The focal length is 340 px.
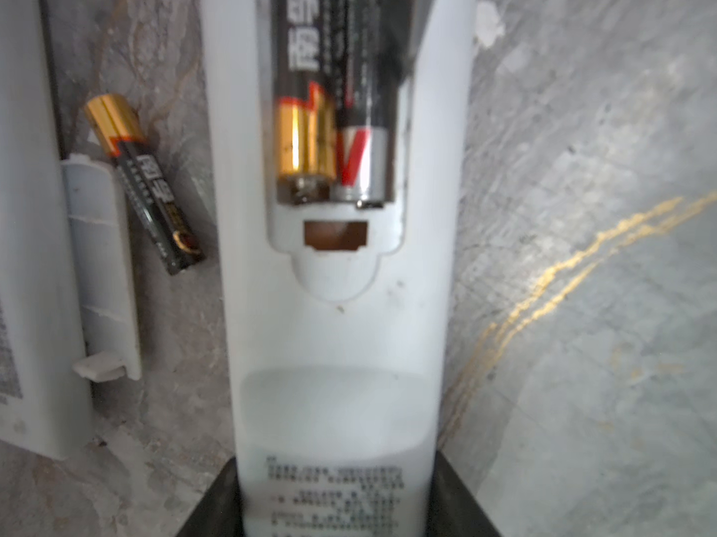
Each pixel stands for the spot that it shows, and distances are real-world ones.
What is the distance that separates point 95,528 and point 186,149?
14.9 centimetres

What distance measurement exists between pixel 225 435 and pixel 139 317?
0.147 ft

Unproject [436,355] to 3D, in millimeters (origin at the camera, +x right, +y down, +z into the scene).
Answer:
(16, 17, 72)

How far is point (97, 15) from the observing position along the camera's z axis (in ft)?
0.265

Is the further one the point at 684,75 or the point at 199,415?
the point at 199,415

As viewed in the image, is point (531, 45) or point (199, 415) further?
point (199, 415)

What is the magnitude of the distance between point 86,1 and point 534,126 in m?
0.110

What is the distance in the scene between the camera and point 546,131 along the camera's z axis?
0.075 metres

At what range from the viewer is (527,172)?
0.077m

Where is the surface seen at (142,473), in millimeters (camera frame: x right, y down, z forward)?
(-79, 70, 114)

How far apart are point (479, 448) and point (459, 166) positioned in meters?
0.071

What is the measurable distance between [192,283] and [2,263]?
0.045 m

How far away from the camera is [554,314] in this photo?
0.083 m

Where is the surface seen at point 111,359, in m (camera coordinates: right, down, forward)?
(-0.077, 0.026, 0.098)

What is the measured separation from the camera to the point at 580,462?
9.0 centimetres

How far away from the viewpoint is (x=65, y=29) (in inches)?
3.25

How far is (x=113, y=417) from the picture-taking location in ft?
0.360

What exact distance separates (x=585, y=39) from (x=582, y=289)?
0.156ft

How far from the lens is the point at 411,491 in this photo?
0.078m

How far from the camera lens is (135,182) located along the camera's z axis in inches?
3.12

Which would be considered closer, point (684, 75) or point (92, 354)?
point (684, 75)
